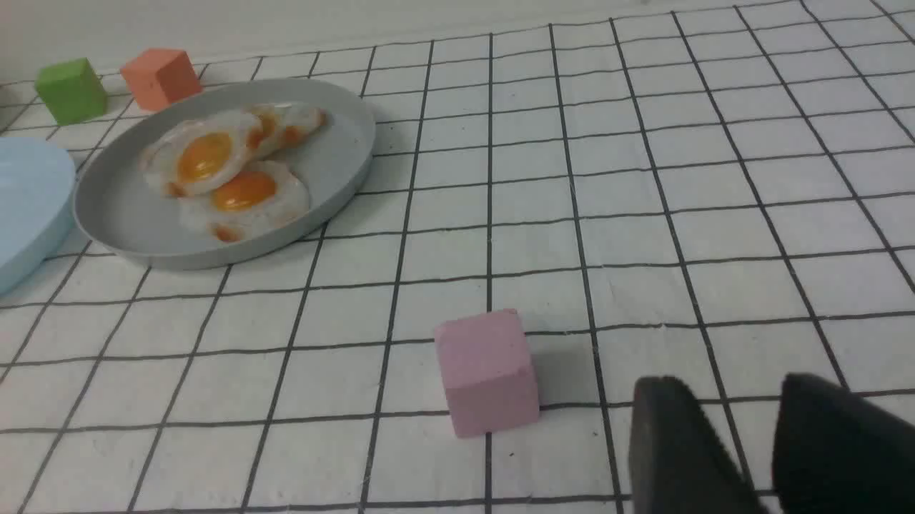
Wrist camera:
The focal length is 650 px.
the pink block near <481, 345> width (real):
0.034 meters
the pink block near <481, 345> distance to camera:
0.251 meters
